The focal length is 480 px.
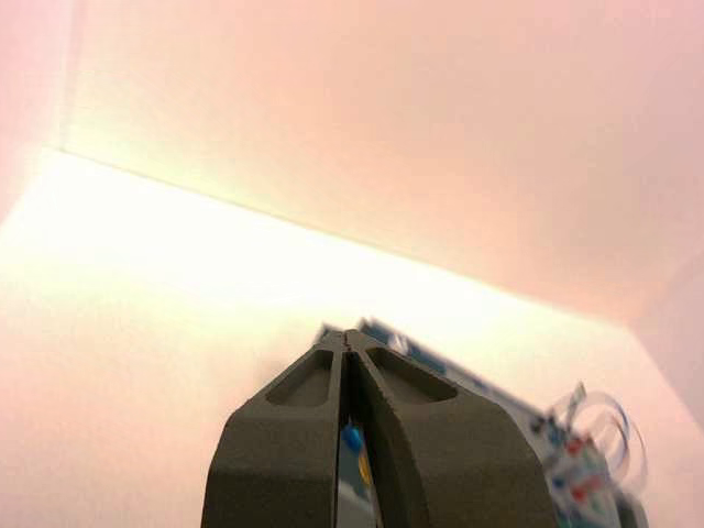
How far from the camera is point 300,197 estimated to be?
2.515ft

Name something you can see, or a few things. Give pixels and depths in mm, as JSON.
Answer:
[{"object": "box", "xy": [552, 441], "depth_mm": 540}]

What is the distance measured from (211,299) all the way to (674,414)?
0.807 m

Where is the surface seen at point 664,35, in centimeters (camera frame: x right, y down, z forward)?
(40.5, -29.8, 65.1)

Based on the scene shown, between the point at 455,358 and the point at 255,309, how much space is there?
306 mm

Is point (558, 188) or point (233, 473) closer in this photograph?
point (233, 473)

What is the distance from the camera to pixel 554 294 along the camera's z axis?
3.087 ft

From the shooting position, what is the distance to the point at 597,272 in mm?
912

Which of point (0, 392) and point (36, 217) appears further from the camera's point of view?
point (36, 217)

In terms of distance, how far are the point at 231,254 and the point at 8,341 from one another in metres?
0.297

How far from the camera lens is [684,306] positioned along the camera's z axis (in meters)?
0.931

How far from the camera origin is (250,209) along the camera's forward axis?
30.12 inches

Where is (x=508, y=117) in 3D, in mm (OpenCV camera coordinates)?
(224, -212, 706)

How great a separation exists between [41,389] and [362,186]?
519mm

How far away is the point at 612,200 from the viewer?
0.812 m

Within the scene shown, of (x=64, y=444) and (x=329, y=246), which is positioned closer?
(x=64, y=444)

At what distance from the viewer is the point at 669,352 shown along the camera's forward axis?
943 mm

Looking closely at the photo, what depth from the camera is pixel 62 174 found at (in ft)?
2.074
